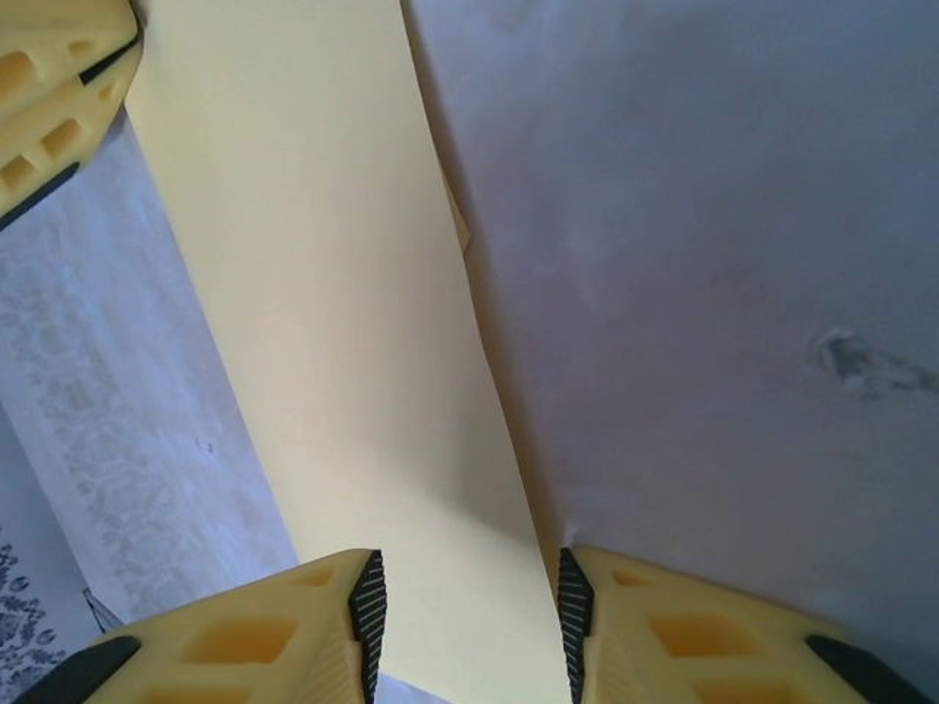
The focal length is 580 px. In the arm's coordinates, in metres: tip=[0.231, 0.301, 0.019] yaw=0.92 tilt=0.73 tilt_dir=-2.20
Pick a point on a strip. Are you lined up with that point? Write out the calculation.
Strip: pixel (339, 368)
Where the gripper would land if it went straight down: (513, 540)
Gap right in the picture ~ -0.045 m
Gap up in the picture ~ 0.019 m
Picture right, in the arm's axes = (cos(yaw), sin(yaw)) = (cos(0.92), sin(0.92)) = (0.606, 0.796)
Picture up, in the arm's axes = (-sin(yaw), cos(yaw)) = (-0.796, 0.606)
Move = gap right * picture right + gap up * picture up = -0.045 * (0.606, 0.796) + 0.019 * (-0.796, 0.606) = (-0.042, -0.024) m
Target = tip + move = (0.231, 0.301) + (-0.042, -0.024) = (0.189, 0.277) m
Distance to move = sqrt((-0.042)**2 + (-0.024)**2) = 0.048 m
Lined up (within 0.02 m)? 0.048 >= 0.02, so no
